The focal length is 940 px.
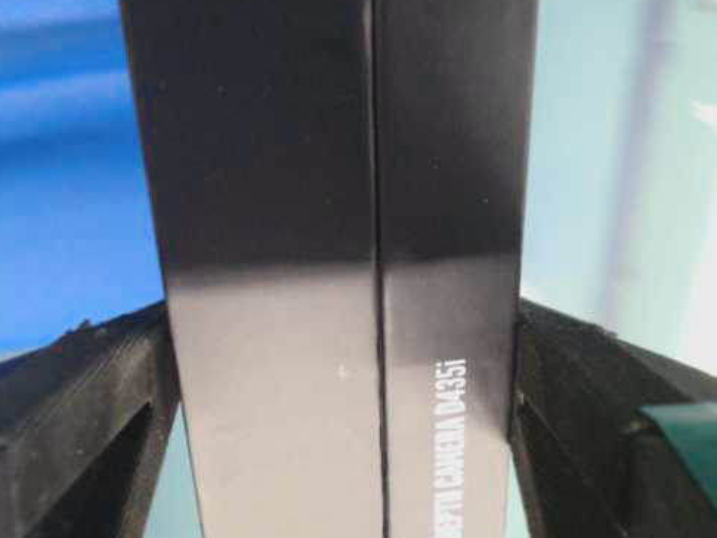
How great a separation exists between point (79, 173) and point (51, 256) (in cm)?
2.8

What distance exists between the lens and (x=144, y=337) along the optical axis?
0.472 feet

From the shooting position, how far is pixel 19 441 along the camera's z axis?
0.341ft

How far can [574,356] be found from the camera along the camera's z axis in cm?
12.8

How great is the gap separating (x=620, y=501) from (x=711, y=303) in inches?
12.19

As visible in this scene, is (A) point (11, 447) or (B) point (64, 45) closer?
(A) point (11, 447)

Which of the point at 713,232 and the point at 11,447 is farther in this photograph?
the point at 713,232

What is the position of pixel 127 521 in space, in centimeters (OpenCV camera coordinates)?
(-3.4, 3.7, 13.8)

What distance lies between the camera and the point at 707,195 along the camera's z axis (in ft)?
1.23

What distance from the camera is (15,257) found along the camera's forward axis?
285 mm

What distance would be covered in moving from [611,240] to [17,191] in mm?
218

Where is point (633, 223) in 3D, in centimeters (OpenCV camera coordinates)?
(10.6, -1.7, 36.6)

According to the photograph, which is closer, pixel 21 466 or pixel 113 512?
pixel 21 466

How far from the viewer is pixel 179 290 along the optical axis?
129 millimetres

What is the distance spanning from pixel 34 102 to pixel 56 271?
0.173 feet

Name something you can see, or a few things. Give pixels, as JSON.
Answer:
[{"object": "box", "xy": [348, 226]}]

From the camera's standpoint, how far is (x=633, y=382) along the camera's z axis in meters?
0.12

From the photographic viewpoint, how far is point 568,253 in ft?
1.19
